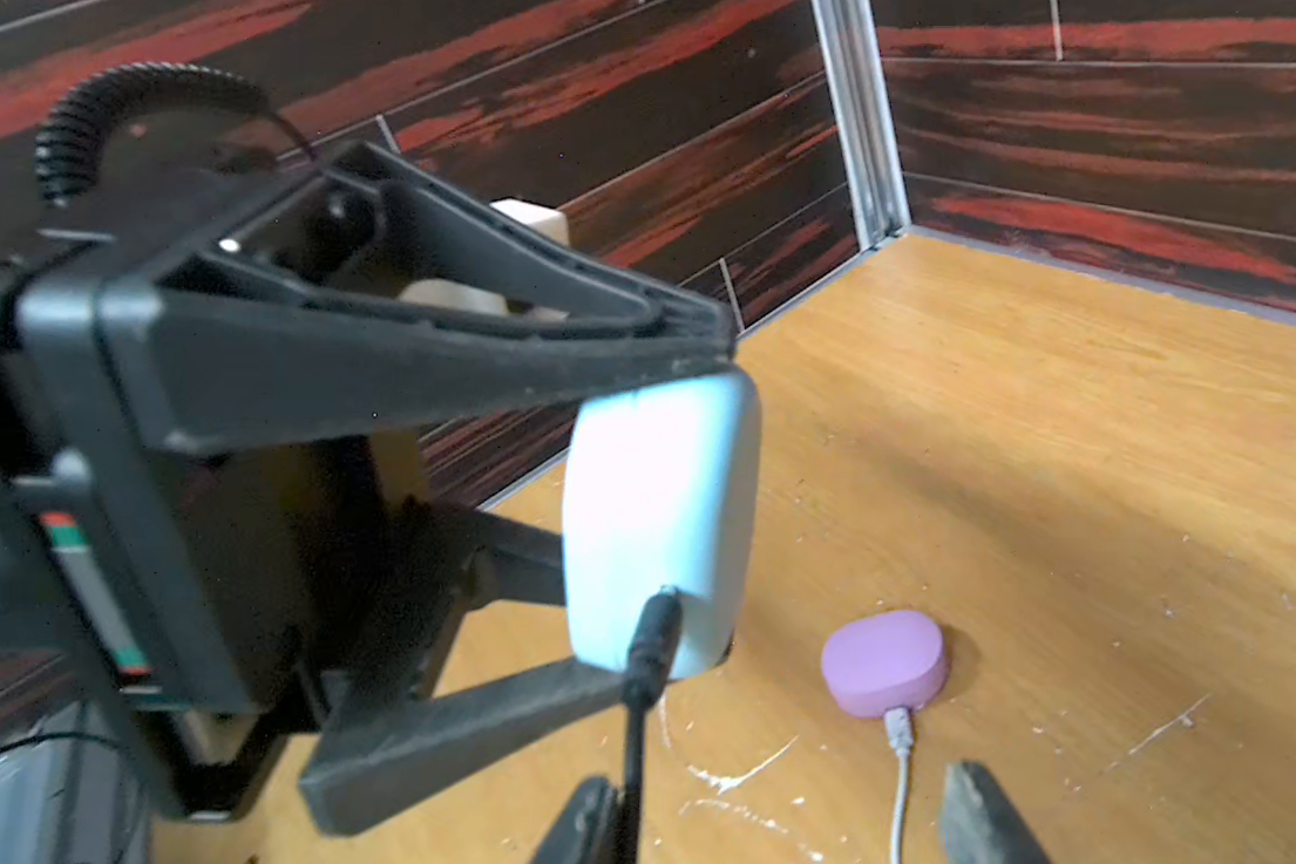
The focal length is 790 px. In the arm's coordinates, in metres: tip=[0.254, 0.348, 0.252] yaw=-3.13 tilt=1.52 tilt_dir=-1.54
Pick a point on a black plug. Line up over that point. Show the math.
Black plug: at (653, 647)
Spot straight below the gripper: below the picture
Gap right in the picture ≈ -0.016 m
Gap up in the picture ≈ 0.022 m
Picture right, in the arm's axes = (cos(yaw), sin(yaw)) = (cos(-3.13), sin(-3.13)) = (-1.000, -0.012)
Picture up, in the arm's axes = (-sin(yaw), cos(yaw)) = (0.012, -1.000)
Move = gap right × picture right + gap up × picture up = -0.016 × (-1.000, -0.012) + 0.022 × (0.012, -1.000) = (0.016, -0.022) m
New position = tip + move = (0.254, 0.348) + (0.016, -0.022) = (0.270, 0.326) m
Length of the move = √(0.016² + (-0.022)²) = 0.027 m
Lined up to begin with (within 0.02 m)? 0.027 ≥ 0.02, so no
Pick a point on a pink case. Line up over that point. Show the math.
Pink case: at (884, 661)
Spot straight below the gripper: below the picture
Gap right in the picture ≈ -0.002 m
Gap up in the picture ≈ 0.202 m
Picture right, in the arm's axes = (cos(yaw), sin(yaw)) = (cos(-3.13), sin(-3.13)) = (-1.000, -0.012)
Picture up, in the arm's axes = (-sin(yaw), cos(yaw)) = (0.012, -1.000)
Move = gap right × picture right + gap up × picture up = -0.002 × (-1.000, -0.012) + 0.202 × (0.012, -1.000) = (0.004, -0.202) m
New position = tip + move = (0.254, 0.348) + (0.004, -0.202) = (0.258, 0.146) m
Length of the move = √(0.004² + (-0.202)²) = 0.202 m
Lined up to begin with (within 0.02 m)? 0.202 ≥ 0.02, so no
